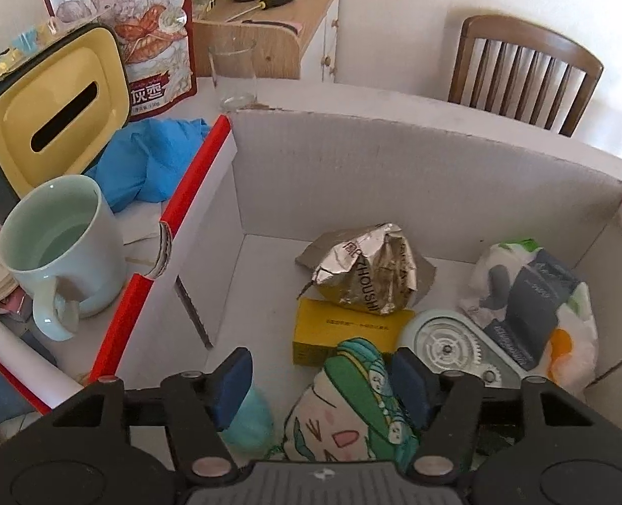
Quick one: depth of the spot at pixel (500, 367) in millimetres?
The depth is 180 millimeters.
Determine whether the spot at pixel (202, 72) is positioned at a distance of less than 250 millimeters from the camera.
no
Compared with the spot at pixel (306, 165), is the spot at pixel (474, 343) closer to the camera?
yes
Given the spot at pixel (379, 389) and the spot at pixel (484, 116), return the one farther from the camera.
The spot at pixel (484, 116) is deeper.
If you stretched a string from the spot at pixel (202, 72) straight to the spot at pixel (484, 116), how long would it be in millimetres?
roughly 379 millimeters
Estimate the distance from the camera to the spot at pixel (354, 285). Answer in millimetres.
203 millimeters from the camera.
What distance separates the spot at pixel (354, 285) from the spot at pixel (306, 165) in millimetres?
It's about 84 millimeters.
